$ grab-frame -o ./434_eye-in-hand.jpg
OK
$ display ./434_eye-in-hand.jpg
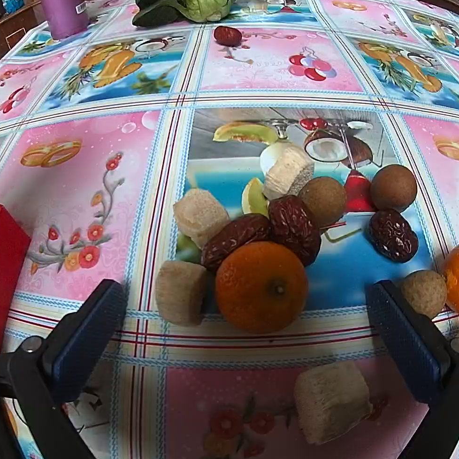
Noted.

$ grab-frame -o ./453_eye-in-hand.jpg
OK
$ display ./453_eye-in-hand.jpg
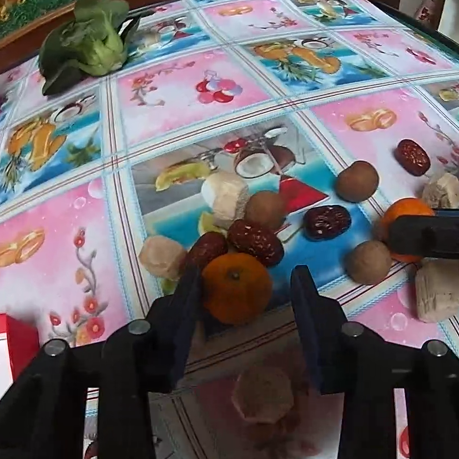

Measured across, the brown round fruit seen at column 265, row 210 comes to 2.1 cm.
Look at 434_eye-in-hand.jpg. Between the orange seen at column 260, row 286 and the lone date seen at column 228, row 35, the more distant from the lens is the lone date.
